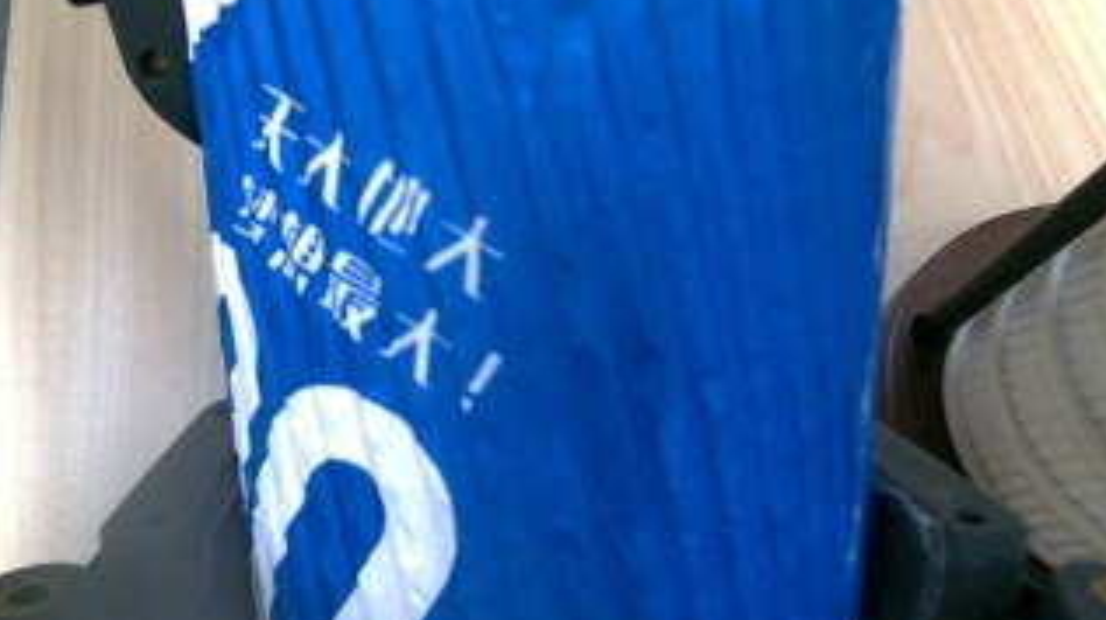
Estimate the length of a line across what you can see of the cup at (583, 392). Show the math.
Physical span ~ 5.3 cm
Edge pixels: (232, 392), (873, 392)
Span in pixels = 873 - 232 = 641 px
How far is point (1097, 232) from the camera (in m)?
0.12
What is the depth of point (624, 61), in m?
0.05
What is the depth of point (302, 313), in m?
0.06
